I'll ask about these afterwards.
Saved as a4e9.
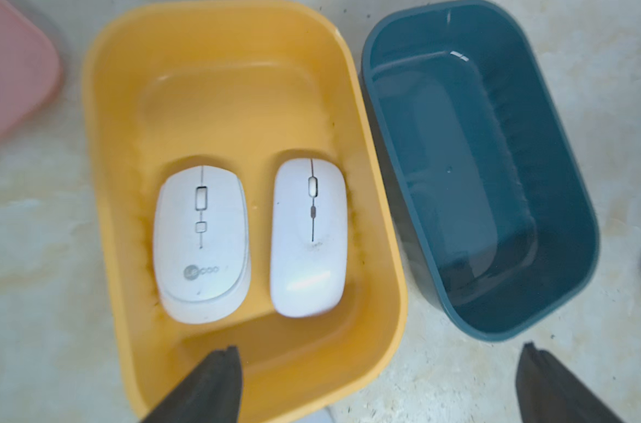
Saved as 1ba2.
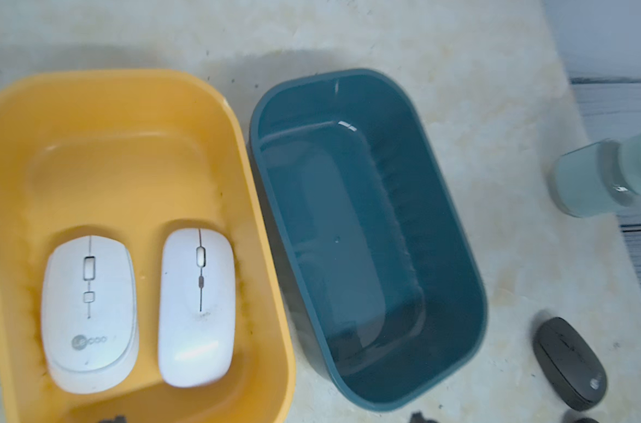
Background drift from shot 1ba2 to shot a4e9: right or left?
right
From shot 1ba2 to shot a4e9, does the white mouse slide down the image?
no
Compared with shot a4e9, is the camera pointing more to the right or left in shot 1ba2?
right
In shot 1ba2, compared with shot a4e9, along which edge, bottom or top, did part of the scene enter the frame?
top
